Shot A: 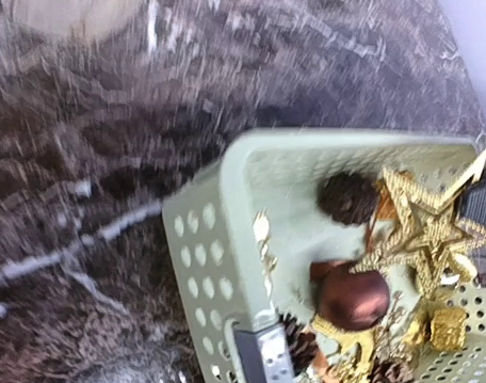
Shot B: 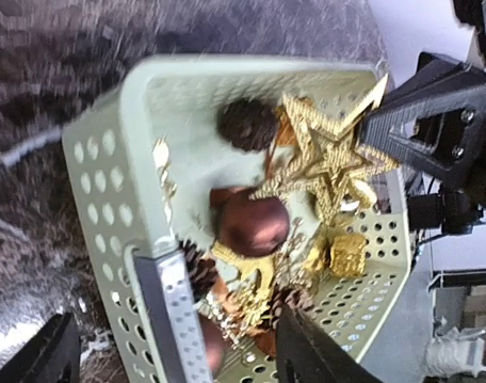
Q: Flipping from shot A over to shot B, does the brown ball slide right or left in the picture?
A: left
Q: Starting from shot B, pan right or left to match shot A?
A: left
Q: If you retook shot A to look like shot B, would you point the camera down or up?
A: down
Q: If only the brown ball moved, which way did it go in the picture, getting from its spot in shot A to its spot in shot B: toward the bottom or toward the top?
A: toward the top
